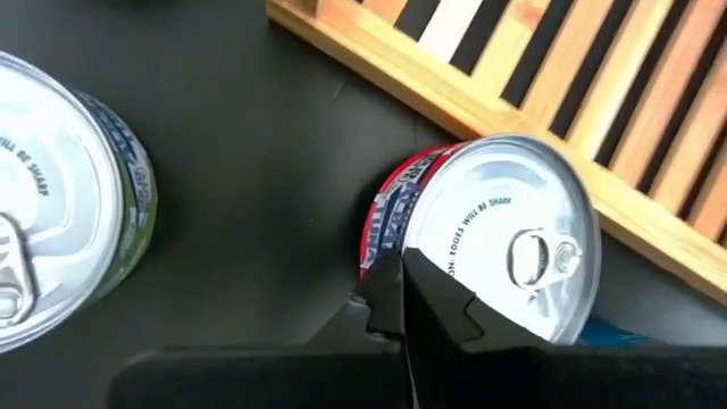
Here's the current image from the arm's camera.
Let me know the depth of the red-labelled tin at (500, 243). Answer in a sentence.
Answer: I'd say 13.5 cm.
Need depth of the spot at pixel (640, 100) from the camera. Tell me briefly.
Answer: 18.1 cm.
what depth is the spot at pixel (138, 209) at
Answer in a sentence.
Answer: It's about 12.1 cm away.
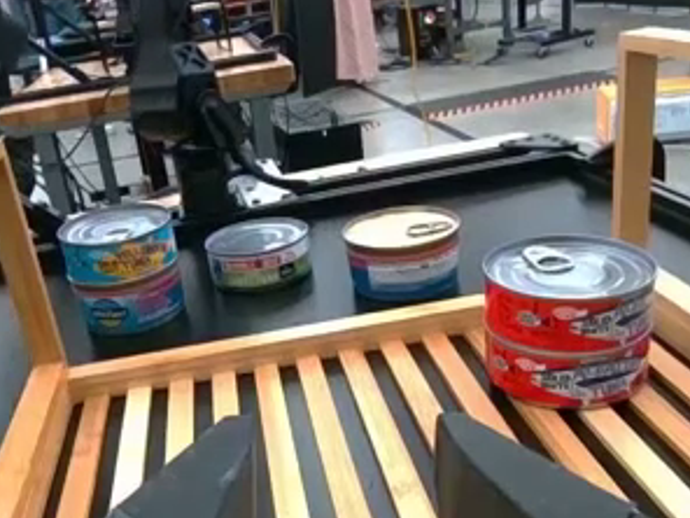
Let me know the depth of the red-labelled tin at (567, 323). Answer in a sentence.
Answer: I'd say 38.8 cm.
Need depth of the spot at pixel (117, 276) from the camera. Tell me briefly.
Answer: 53.7 cm.
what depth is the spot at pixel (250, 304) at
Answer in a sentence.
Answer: It's about 58.6 cm away.
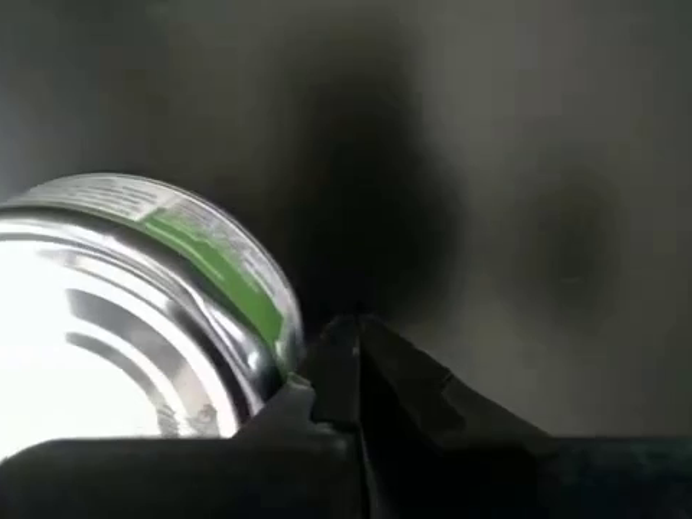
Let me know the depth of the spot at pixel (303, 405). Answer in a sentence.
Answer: I'd say 6.3 cm.
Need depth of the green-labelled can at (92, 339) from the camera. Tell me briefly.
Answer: 10.0 cm.
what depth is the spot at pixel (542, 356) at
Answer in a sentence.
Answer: It's about 11.9 cm away.
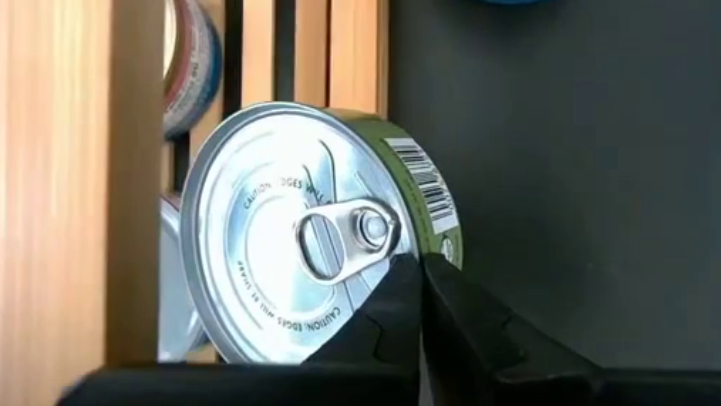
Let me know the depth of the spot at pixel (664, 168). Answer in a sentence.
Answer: I'd say 18.8 cm.
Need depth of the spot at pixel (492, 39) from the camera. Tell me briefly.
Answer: 20.3 cm.
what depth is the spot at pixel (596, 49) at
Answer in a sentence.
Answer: It's about 19.4 cm away.
